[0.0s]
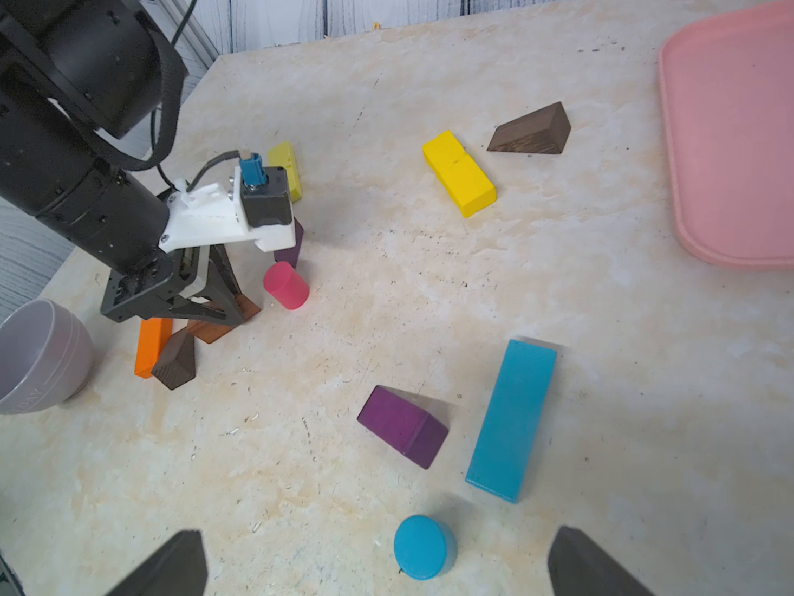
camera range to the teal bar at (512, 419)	21.9 cm
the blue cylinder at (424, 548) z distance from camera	19.3 cm
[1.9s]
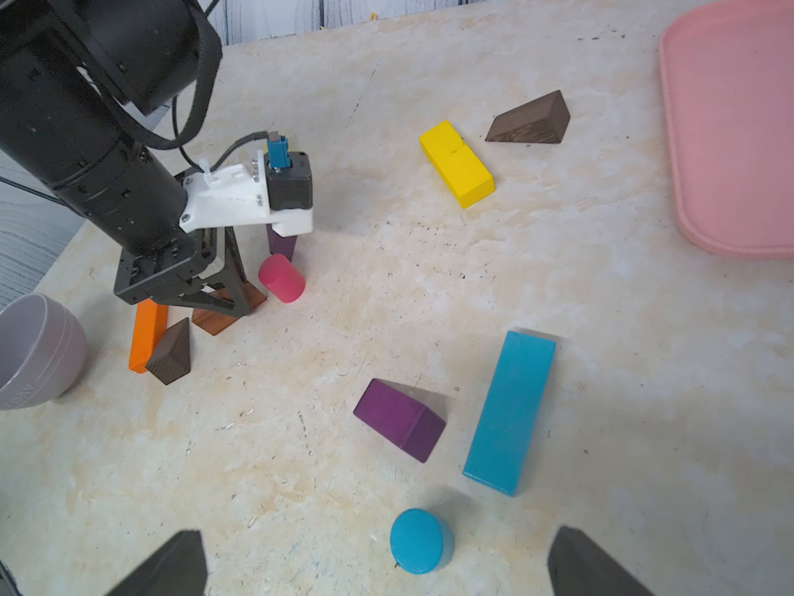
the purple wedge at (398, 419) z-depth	23.2 cm
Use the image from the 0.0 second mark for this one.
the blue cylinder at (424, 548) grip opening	3.3 cm
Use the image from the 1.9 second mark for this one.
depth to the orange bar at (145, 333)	36.9 cm
